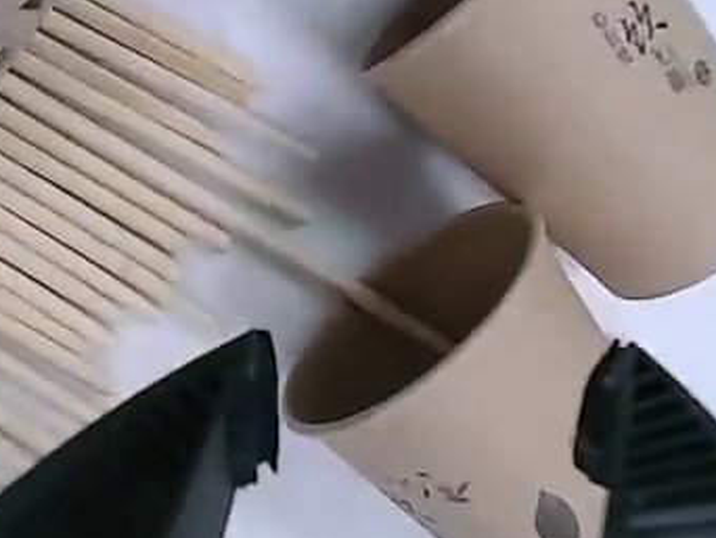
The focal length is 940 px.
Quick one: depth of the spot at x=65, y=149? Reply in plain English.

Estimated at 23.9 cm.

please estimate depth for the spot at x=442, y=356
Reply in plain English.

I'd estimate 25.2 cm.

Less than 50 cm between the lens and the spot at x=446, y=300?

Yep

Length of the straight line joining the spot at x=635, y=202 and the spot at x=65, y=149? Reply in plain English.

Estimated: 14.0 cm.

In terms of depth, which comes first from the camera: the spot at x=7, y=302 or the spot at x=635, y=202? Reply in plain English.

It's the spot at x=635, y=202.

